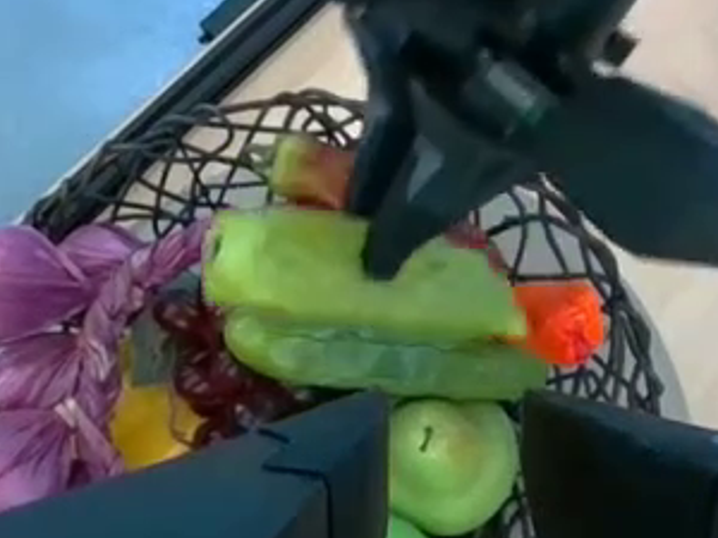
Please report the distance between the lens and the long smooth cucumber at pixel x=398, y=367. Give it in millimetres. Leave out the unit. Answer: 312
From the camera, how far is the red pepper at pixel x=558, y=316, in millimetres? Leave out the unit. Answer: 309
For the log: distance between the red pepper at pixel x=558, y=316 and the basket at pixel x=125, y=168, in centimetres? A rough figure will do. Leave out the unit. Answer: 22
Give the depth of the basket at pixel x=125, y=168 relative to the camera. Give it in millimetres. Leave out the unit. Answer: 380
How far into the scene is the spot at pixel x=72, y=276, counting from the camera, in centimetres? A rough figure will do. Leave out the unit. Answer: 33
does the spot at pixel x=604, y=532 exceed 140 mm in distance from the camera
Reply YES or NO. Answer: NO
